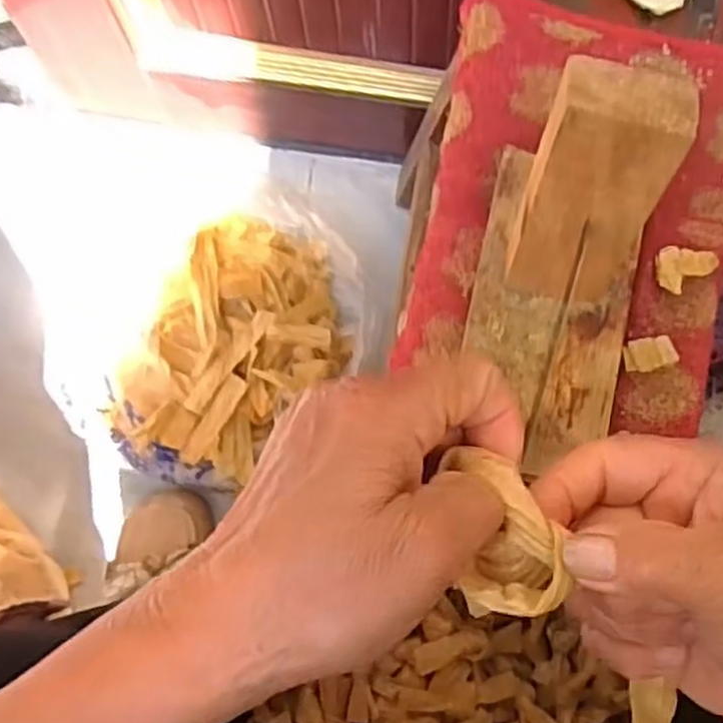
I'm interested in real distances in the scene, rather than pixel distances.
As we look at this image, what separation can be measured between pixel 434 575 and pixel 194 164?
2.522 feet

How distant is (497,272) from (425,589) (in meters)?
0.196

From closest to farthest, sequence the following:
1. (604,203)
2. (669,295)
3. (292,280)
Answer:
(604,203), (669,295), (292,280)

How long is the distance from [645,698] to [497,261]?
0.654ft

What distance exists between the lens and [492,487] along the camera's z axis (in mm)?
223

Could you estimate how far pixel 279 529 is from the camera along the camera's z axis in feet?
0.679

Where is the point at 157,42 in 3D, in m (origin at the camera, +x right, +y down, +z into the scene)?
(-0.169, -0.273, 0.798)

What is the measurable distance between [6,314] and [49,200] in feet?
0.410

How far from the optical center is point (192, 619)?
0.207 m

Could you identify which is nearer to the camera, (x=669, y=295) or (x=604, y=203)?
(x=604, y=203)

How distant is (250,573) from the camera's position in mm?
206

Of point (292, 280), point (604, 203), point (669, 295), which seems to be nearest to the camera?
point (604, 203)

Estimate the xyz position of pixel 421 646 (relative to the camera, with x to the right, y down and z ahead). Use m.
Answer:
(0.039, 0.186, 0.493)

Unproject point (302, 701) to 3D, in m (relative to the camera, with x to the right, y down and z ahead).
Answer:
(-0.036, 0.218, 0.490)

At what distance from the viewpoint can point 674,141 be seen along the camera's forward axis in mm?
247

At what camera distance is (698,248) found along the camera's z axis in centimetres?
37.4

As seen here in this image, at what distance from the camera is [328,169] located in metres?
0.902

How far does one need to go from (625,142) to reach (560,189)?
0.033 m

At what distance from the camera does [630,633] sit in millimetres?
227

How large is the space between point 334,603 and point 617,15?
0.351m

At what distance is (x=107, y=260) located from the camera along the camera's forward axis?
88.2cm
